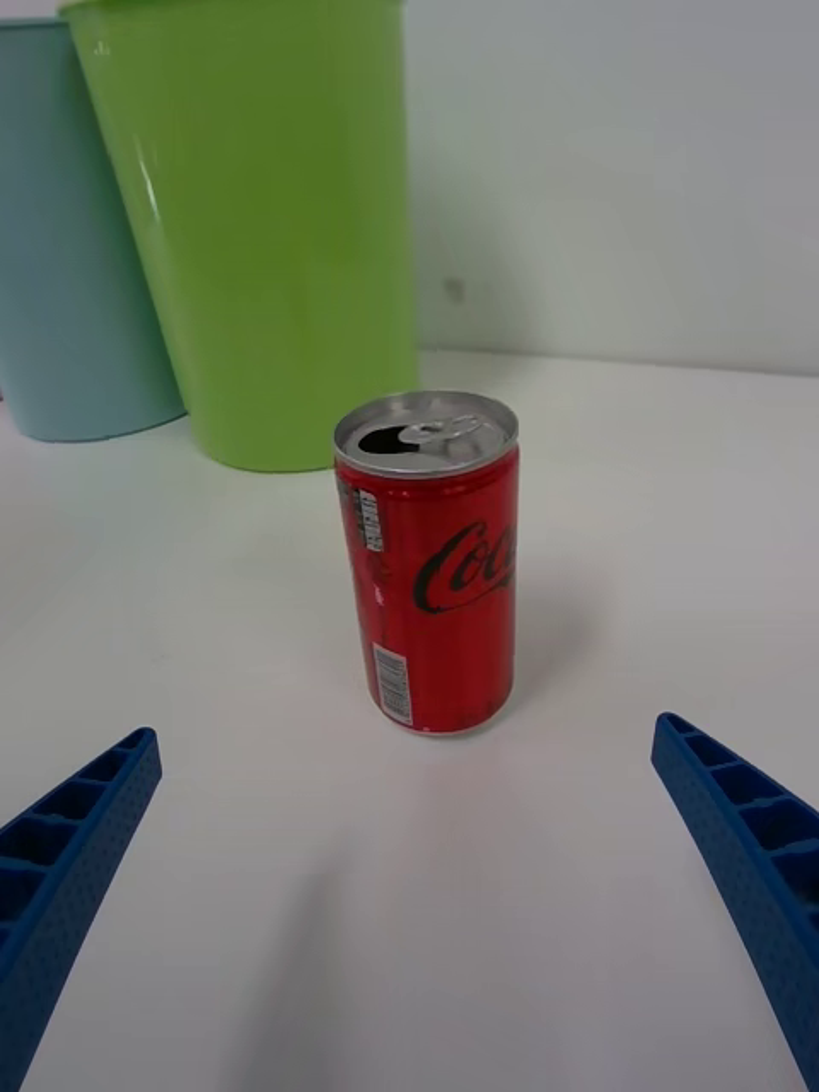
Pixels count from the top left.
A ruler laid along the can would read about 109 millimeters.
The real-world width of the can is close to 49 millimeters.
